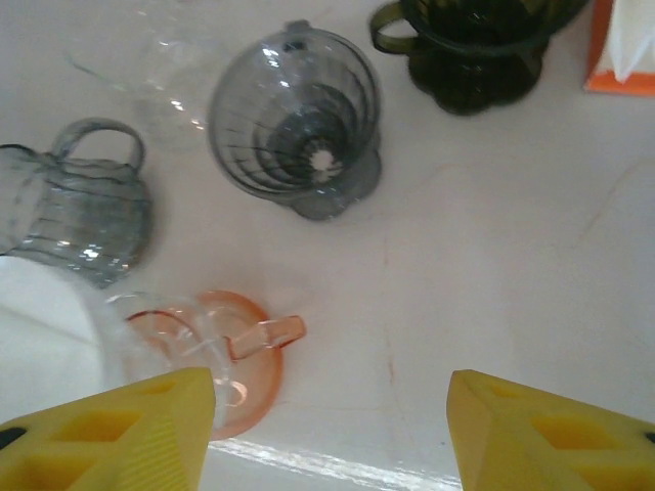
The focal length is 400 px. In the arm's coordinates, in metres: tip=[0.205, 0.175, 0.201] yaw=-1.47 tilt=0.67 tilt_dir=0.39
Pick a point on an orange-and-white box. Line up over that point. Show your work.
Orange-and-white box: at (601, 81)
Spot straight below the gripper: (391, 341)
Error right in the picture ≈ 0.143 m
Error up in the picture ≈ 0.171 m
Picture right, in the arm's axes = (cos(yaw), sin(yaw)) = (cos(-1.47), sin(-1.47)) = (0.101, -0.995)
Picture up, in the arm's axes = (-sin(yaw), cos(yaw)) = (0.995, 0.101)
Move = error right × picture right + error up × picture up = 0.143 × (0.101, -0.995) + 0.171 × (0.995, 0.101) = (0.185, -0.125) m
Target = tip + move = (0.205, 0.175) + (0.185, -0.125) = (0.390, 0.050) m
Distance to move = √(0.185² + (-0.125)²) = 0.223 m
Already lined up (within 0.02 m)? 0.223 ≥ 0.02, so no
